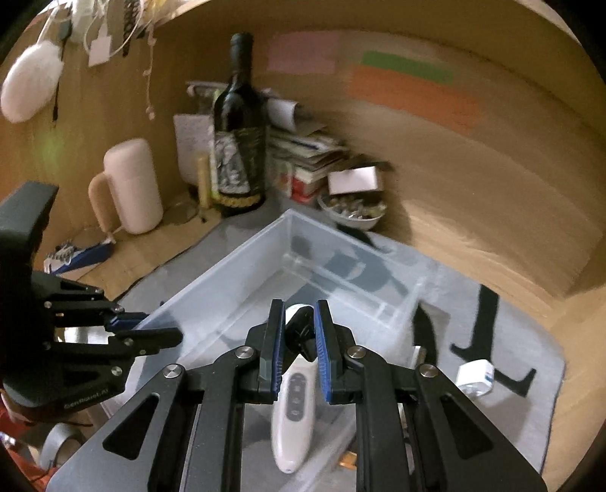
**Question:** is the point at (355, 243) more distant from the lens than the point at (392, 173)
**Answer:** no

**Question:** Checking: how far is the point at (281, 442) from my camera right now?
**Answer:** 13.4 centimetres

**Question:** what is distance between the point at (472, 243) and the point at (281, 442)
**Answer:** 39.1 centimetres

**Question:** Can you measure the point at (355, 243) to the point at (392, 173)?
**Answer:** 20.1 centimetres

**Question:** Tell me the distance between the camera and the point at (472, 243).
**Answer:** 31.4 centimetres

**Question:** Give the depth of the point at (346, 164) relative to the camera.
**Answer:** 31.2 centimetres

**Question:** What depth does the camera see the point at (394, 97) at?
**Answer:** 28.0 centimetres

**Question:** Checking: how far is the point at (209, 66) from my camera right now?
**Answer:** 32.5 centimetres

